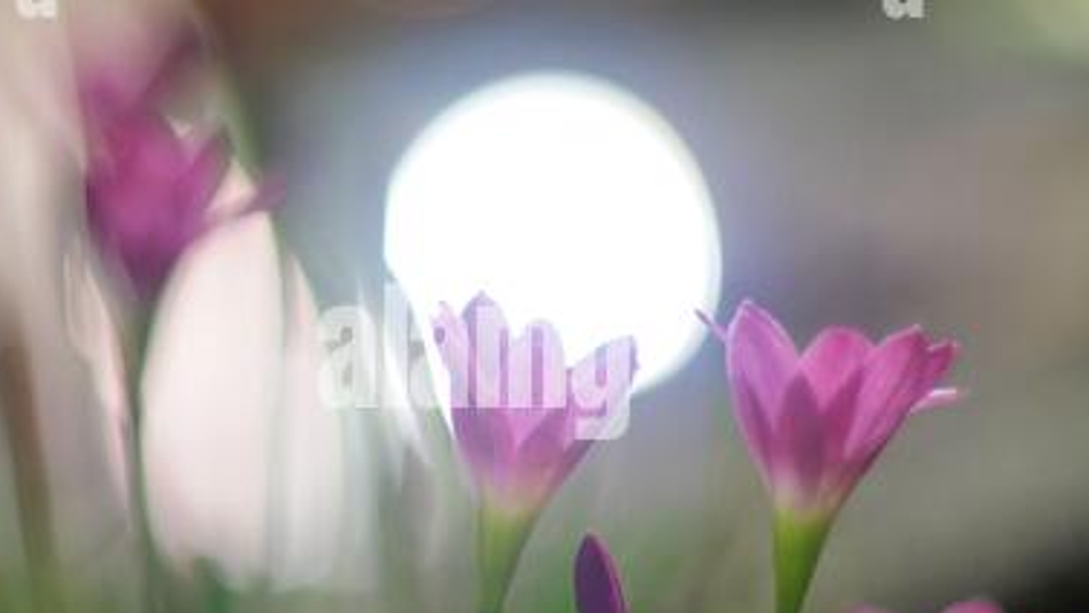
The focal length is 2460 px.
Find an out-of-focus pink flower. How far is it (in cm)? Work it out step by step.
Position in the image: (151, 166)
Endpoints: (140, 56), (157, 293)
Size in the image = √((157 − 140)² + (293 − 56)²) = 238 px
Physical size ≈ 3.9 cm
Depth = focal length × physical size / size in the image = 2460 × 3.9 / 238 = 40.3 cm
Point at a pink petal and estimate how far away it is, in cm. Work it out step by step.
Position in the image: (758, 377)
Endpoints: (752, 305), (766, 475)
Size in the image = √((766 − 752)² + (475 − 305)²) = 171 px
Physical size ≈ 2.8 cm
Depth = focal length × physical size / size in the image = 2460 × 2.8 / 171 = 40.3 cm
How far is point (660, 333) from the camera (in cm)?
40.9
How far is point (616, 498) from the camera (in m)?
0.408
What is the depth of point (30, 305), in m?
0.410
